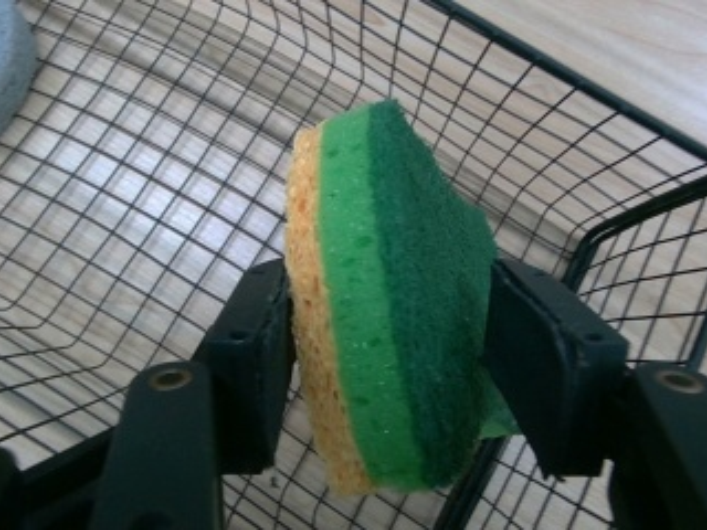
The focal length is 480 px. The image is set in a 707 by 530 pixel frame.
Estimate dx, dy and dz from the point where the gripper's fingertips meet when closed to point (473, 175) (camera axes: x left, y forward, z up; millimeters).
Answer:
(-40, 81, 42)

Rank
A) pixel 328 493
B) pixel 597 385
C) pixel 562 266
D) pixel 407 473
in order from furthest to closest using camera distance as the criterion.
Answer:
pixel 562 266 > pixel 328 493 > pixel 407 473 > pixel 597 385

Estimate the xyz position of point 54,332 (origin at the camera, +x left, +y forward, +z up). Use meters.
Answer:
(0.108, 0.171, -0.024)

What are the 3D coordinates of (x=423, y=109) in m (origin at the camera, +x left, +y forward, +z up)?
(-0.029, 0.198, 0.064)

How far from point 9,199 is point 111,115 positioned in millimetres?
50

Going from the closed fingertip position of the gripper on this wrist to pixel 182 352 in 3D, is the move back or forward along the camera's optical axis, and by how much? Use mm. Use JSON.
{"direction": "forward", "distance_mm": 60}

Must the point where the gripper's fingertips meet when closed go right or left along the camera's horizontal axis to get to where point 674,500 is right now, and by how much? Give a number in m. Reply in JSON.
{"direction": "right", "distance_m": 0.026}

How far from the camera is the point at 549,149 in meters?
0.198

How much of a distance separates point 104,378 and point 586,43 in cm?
24.0

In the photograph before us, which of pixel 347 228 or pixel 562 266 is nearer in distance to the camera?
pixel 347 228

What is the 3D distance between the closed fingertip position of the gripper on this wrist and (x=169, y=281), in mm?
101

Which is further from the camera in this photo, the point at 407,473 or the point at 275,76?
the point at 275,76

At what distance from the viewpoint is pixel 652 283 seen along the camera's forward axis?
191 mm

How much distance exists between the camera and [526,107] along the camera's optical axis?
0.666 feet

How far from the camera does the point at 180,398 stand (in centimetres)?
6.1

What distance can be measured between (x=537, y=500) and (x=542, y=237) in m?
0.098

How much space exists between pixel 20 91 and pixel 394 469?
0.193m

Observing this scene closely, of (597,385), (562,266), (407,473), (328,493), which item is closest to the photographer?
(597,385)

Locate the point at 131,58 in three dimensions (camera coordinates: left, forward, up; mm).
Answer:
(91, 196, 85)

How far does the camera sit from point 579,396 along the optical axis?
0.068 metres

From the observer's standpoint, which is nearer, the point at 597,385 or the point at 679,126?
the point at 597,385

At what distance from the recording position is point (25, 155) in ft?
0.605

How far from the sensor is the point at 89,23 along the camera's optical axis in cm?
19.8

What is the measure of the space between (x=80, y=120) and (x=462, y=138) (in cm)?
15.3

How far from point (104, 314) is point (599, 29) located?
239mm

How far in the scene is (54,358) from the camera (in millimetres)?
169

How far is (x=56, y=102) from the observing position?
0.190m
